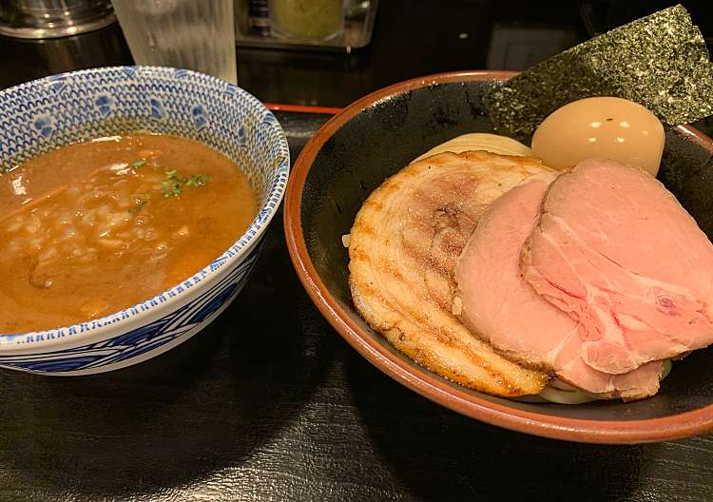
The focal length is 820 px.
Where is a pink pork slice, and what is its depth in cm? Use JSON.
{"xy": [524, 306], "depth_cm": 29.7}
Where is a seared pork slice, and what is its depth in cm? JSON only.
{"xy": [425, 264], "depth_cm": 31.7}
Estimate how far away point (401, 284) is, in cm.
31.0
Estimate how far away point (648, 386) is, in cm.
28.5
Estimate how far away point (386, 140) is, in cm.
37.8
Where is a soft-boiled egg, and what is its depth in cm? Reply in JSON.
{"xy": [600, 134], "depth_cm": 35.3}
